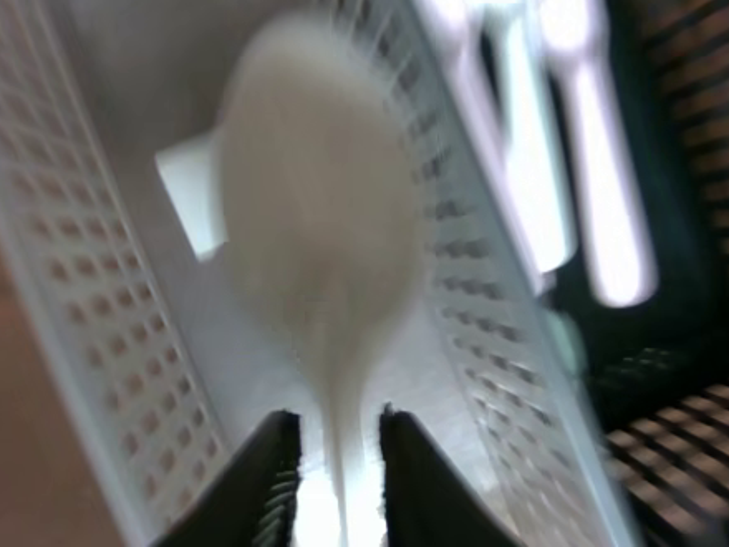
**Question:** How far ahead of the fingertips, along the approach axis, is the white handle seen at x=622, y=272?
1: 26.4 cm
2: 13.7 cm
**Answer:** 2

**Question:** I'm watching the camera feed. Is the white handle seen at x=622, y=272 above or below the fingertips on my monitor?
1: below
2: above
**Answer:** 2

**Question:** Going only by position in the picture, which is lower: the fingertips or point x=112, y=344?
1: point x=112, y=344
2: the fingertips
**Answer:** 2

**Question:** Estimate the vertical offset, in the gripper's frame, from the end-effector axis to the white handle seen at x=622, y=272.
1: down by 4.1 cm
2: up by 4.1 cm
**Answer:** 1

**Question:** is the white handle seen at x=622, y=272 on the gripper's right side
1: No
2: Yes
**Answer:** 2

